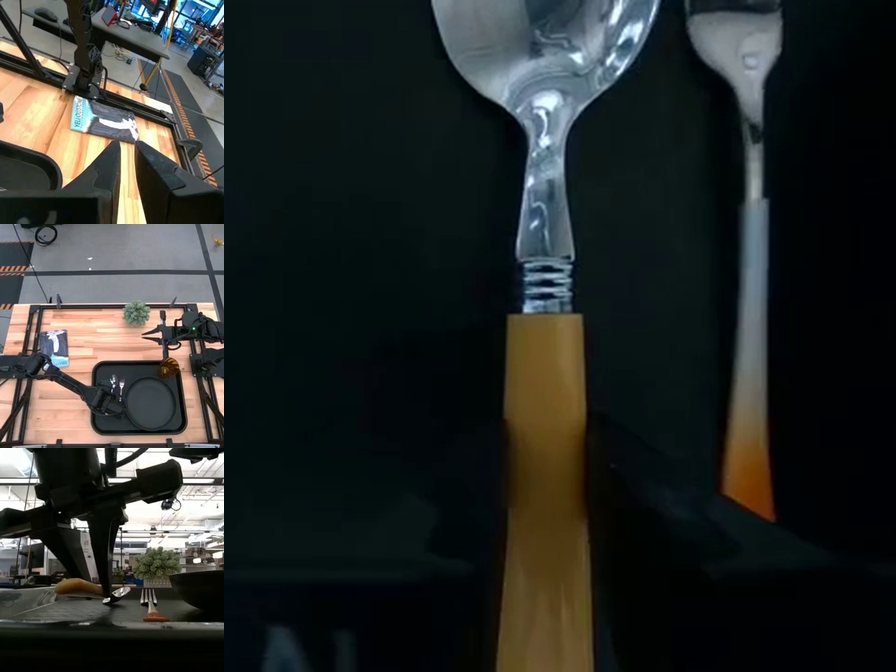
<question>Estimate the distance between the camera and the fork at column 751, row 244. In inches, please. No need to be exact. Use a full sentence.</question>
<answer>From the lens, the fork at column 751, row 244 is about 5in away.</answer>
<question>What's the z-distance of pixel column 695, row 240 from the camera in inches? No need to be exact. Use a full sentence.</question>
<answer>From where the picture was taken, pixel column 695, row 240 is about 5in away.</answer>
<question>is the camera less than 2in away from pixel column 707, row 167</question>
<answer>nope</answer>
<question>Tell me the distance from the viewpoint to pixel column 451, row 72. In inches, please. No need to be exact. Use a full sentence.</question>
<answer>Seen from the camera, pixel column 451, row 72 lies at a depth of 4in.</answer>
